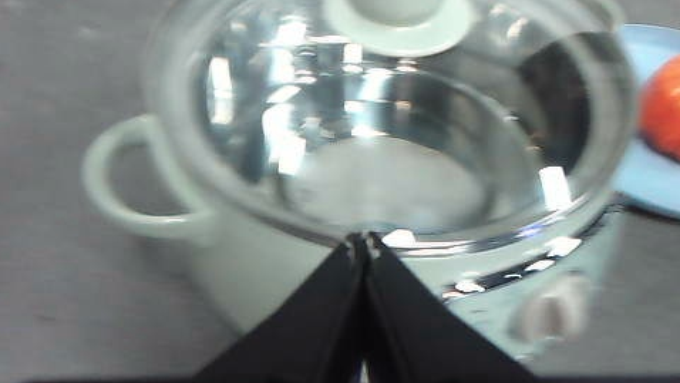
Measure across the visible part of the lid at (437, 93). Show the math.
True span ≈ 23.7 cm
Opposite edges: (146, 68), (632, 110)
Span in the image = √((632 - 146)² + (110 - 68)²) = 488 px
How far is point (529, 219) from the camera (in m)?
0.264
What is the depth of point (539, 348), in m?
0.295
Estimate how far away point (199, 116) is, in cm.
31.5
